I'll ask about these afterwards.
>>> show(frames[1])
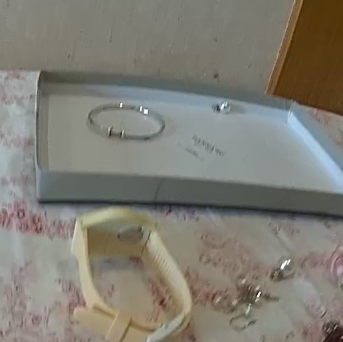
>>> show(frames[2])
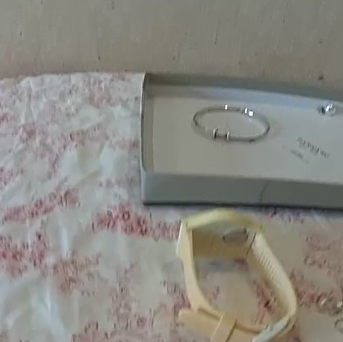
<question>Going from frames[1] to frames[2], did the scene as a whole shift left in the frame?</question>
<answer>No.</answer>
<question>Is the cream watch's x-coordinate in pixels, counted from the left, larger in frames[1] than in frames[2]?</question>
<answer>No.</answer>
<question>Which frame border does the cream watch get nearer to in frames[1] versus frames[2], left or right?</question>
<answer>Left.</answer>
